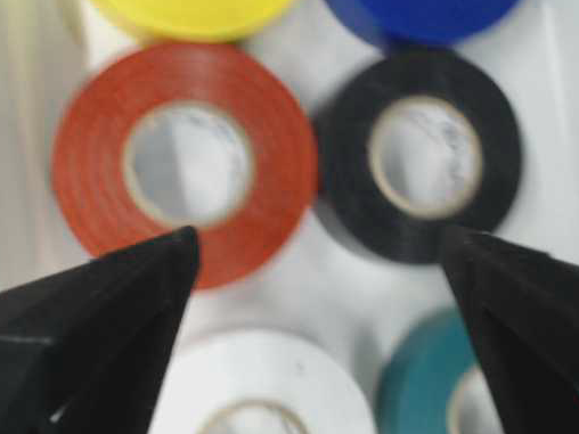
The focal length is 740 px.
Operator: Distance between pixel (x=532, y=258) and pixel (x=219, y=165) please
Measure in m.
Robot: 0.133
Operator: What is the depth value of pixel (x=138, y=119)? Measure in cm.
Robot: 20.8
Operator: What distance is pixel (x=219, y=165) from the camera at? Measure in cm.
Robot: 23.6
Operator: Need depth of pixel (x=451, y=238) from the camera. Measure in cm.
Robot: 14.9
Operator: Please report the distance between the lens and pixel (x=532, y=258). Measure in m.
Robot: 0.120
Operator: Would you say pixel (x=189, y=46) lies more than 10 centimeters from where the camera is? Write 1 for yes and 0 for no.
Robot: 1
